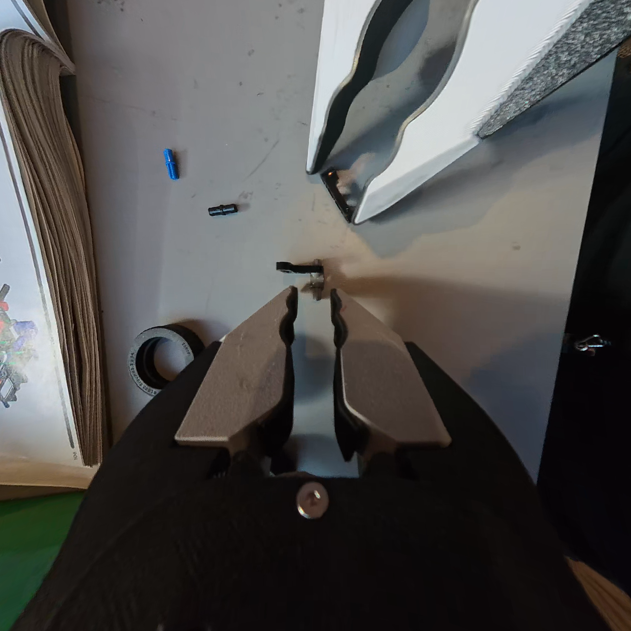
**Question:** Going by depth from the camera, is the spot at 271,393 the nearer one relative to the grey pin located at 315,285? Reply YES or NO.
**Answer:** YES

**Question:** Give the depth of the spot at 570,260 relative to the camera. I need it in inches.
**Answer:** 6 inches

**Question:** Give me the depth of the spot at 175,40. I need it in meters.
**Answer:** 0.15 meters

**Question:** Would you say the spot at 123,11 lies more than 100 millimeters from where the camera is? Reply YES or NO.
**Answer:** YES

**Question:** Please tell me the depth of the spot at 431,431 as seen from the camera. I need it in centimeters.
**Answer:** 7 centimeters

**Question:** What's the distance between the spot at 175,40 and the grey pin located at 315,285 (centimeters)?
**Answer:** 16 centimeters

